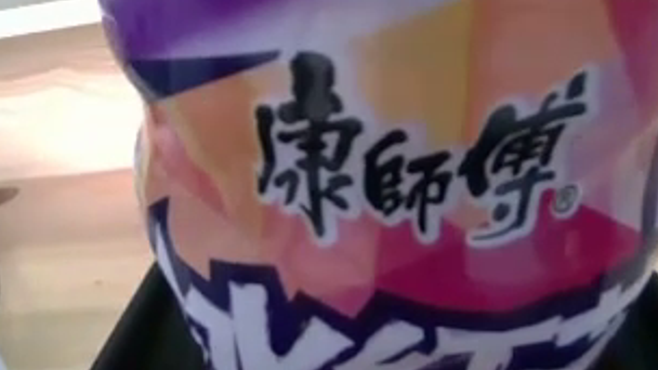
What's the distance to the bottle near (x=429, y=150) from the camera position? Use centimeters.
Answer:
Its depth is about 6 centimeters.
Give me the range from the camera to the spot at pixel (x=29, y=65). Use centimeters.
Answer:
About 64 centimeters from the camera.
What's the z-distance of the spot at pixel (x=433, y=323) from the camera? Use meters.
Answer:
The depth is 0.06 meters.
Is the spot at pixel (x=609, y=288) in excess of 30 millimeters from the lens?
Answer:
Yes
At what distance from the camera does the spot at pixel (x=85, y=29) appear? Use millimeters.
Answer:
Estimated at 609 millimeters.
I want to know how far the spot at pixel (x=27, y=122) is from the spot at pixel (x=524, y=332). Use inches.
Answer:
Best guess: 26 inches.
